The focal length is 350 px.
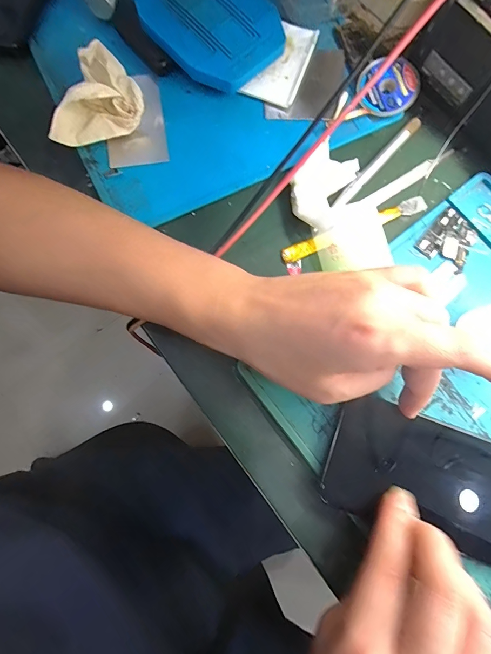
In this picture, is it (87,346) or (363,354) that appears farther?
(87,346)

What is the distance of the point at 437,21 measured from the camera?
0.239 metres

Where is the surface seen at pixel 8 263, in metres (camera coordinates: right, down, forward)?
(-0.140, -0.037, 0.204)

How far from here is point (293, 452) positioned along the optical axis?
232 millimetres

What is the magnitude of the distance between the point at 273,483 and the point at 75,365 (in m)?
0.937

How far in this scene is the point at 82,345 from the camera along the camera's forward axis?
1.009m

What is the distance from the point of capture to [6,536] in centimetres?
20.8

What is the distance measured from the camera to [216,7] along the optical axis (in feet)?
0.871

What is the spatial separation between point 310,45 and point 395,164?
11.9cm

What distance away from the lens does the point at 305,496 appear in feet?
0.745

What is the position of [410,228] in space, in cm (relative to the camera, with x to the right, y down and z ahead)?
(12.6, -7.5, 26.3)

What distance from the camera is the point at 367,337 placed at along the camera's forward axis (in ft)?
0.531

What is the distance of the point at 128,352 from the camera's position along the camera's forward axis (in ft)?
3.367

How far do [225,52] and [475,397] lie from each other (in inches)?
12.31

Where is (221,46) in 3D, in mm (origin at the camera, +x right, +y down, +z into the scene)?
(-18, -213, 263)

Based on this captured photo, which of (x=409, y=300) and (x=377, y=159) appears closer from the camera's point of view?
(x=409, y=300)

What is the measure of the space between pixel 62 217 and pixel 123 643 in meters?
0.303

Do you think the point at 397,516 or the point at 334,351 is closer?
the point at 334,351

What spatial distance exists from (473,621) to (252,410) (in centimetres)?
14.8

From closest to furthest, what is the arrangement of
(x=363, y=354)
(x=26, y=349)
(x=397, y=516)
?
(x=363, y=354), (x=397, y=516), (x=26, y=349)

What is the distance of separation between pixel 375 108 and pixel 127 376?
93.5 centimetres

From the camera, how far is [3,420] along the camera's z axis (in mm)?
953

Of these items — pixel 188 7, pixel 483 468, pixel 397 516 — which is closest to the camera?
pixel 397 516
